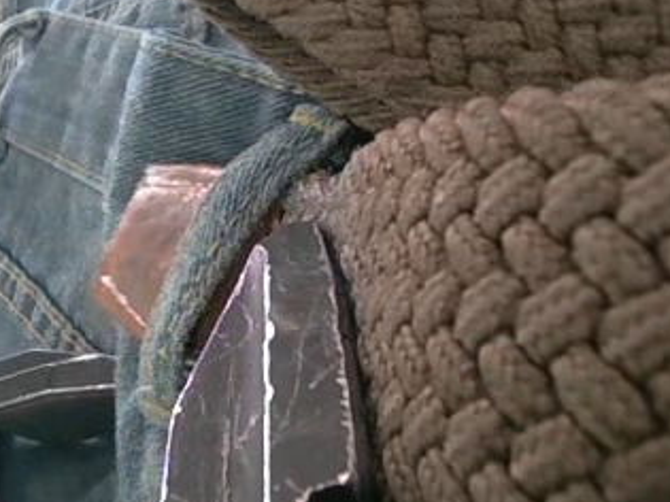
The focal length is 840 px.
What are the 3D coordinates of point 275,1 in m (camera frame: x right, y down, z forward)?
(-0.007, -0.030, 0.098)

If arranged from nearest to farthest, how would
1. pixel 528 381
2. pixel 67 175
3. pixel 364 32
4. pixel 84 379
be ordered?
1. pixel 528 381
2. pixel 364 32
3. pixel 84 379
4. pixel 67 175

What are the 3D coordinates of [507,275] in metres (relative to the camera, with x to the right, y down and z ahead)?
(0.013, 0.002, 0.066)

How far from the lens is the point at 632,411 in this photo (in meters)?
0.07

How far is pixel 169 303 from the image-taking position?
0.406ft

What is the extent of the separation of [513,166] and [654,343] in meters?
0.02

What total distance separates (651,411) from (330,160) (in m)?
0.06

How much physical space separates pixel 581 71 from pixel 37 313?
19.5 centimetres

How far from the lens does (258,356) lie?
7.3 centimetres

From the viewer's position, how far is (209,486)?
0.221 feet

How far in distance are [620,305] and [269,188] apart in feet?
0.20

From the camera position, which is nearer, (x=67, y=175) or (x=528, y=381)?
(x=528, y=381)

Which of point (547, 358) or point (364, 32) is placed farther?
point (364, 32)

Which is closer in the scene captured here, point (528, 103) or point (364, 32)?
point (528, 103)

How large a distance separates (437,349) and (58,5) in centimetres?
27.3

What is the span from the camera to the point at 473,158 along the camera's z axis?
0.07 m

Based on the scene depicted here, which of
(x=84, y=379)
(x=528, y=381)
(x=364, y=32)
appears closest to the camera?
(x=528, y=381)

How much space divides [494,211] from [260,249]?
3.3cm

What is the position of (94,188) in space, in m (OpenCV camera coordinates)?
(-0.066, -0.017, 0.225)

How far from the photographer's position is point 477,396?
0.07 meters

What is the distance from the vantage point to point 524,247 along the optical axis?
2.60 inches

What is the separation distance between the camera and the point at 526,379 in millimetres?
65

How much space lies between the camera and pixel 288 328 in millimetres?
75
